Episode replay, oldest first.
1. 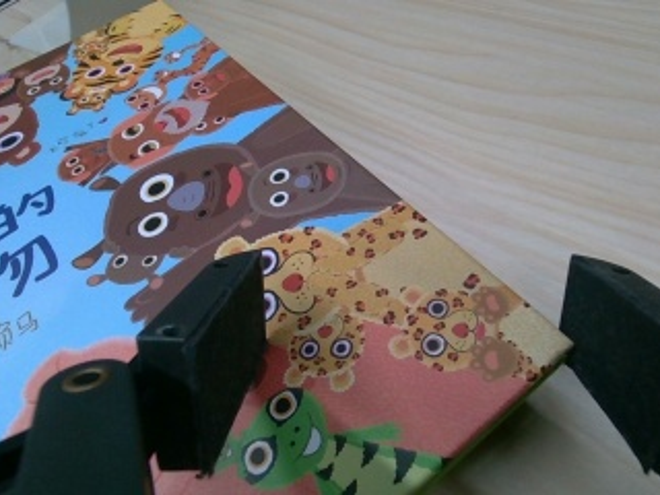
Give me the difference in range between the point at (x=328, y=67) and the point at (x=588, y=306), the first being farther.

~13.2 cm

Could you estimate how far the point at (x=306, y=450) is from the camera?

~8.7 cm

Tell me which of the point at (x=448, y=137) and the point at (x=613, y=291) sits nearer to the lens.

the point at (x=613, y=291)

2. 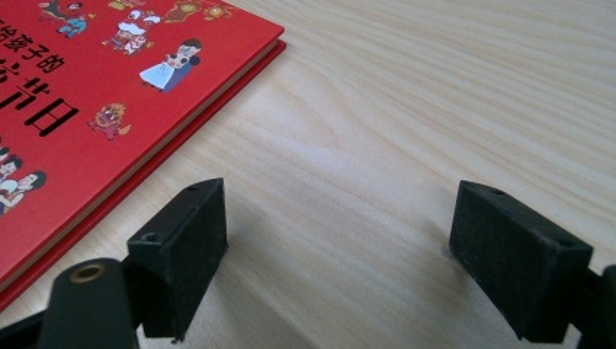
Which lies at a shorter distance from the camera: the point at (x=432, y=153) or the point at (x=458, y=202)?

the point at (x=458, y=202)

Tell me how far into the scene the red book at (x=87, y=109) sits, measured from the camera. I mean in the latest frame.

~11.4 cm

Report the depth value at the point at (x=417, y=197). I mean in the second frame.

~11.0 cm

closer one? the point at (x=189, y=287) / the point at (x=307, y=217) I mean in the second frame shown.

the point at (x=189, y=287)

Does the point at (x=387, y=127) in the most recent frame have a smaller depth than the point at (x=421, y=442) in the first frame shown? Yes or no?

no

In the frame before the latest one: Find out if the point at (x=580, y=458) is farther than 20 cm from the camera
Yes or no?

no

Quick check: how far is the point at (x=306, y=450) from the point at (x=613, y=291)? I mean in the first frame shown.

~6.5 cm

